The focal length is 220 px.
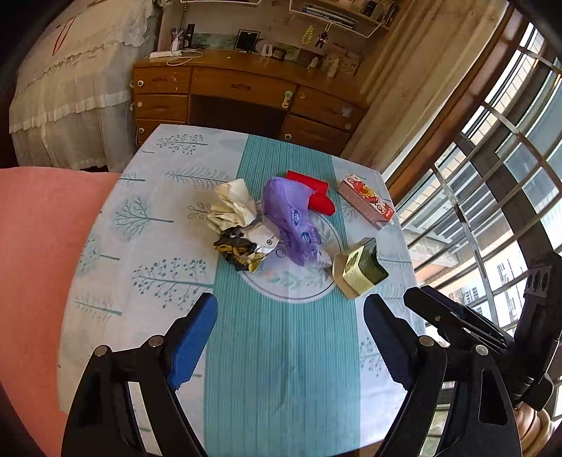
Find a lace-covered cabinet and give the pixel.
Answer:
(70, 105)

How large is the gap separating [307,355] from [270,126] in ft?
3.35

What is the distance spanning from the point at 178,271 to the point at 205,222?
9.8 centimetres

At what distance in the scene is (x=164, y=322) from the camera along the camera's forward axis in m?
0.25

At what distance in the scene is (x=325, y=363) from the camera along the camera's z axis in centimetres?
28.7

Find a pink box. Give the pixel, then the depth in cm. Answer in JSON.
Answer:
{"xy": [365, 202], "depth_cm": 45.5}

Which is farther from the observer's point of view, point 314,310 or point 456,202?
point 456,202

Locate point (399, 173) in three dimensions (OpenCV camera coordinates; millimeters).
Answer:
(489, -301, 846)

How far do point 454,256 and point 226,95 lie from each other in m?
2.17

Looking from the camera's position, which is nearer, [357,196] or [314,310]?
[314,310]

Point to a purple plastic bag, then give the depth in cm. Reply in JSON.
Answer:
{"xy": [292, 218], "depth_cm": 31.5}

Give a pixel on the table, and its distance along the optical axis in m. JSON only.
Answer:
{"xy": [281, 352], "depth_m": 0.279}

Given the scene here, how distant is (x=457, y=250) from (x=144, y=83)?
2.61 m

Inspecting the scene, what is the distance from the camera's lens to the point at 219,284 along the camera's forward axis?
30.4 cm

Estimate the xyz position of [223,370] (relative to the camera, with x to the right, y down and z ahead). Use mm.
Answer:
(-88, 173, 242)

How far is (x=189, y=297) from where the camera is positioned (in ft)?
0.91

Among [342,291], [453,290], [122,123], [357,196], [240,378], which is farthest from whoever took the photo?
[122,123]

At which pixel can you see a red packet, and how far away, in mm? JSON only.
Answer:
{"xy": [316, 193], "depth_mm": 399}

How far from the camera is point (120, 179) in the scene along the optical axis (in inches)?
13.06

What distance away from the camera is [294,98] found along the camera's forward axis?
83.7cm

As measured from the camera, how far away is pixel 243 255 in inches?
11.49

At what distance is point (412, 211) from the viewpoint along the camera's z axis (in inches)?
37.64
